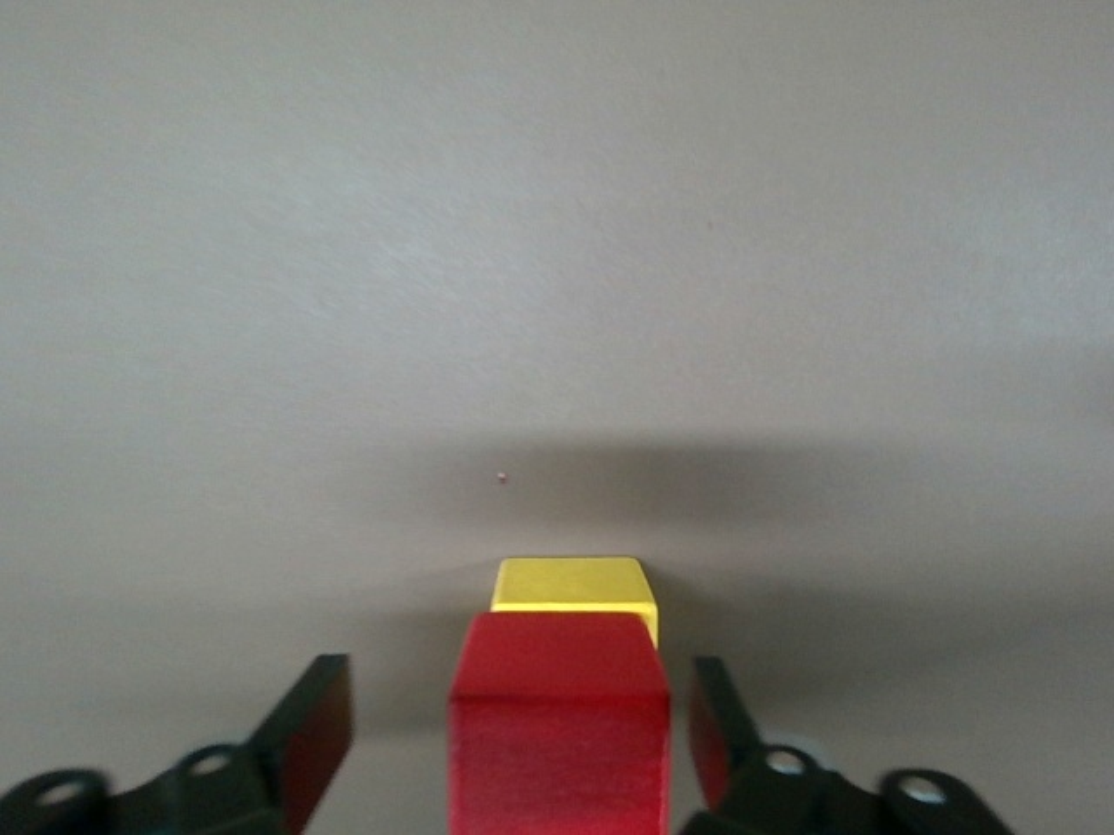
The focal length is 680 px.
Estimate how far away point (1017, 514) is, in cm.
24.1
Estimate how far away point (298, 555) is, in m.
0.24
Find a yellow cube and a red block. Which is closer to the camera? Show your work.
Yellow cube: pixel (535, 583), depth ≈ 21.1 cm
Red block: pixel (559, 705), depth ≈ 14.4 cm
Compare the depths: 14.4 < 21.1
Closer: red block
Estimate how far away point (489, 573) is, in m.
0.24
